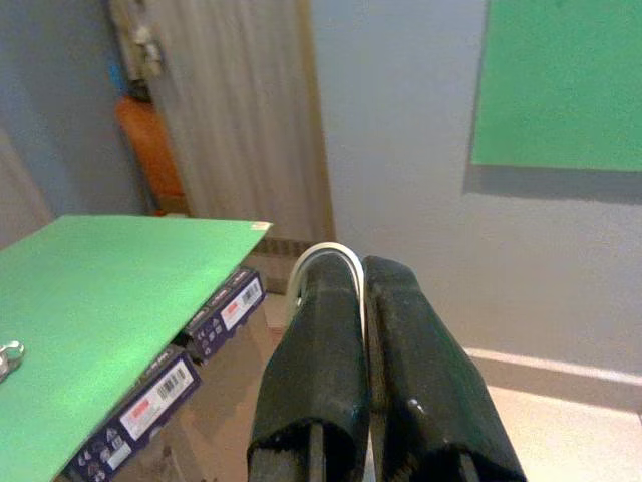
Question: How far apart are the spot at pixel (238, 51) and the spot at pixel (343, 177) in real space, point to point (m)?
Answer: Estimated: 0.371 m.

Question: Estimate the camera's range to the spot at pixel (343, 177). Give it in m.
Answer: 0.812 m.

Question: how far away is the spot at pixel (100, 423) from the camera in this shot
Give it in m.
Answer: 0.353 m or so.

Question: From the camera's point of view, which is nearer: the spot at pixel (27, 154) or the spot at pixel (640, 235)?
Answer: The spot at pixel (640, 235) is closer.

Question: Quick one: depth of the spot at pixel (165, 418) (m)?
Answer: 0.403 m.

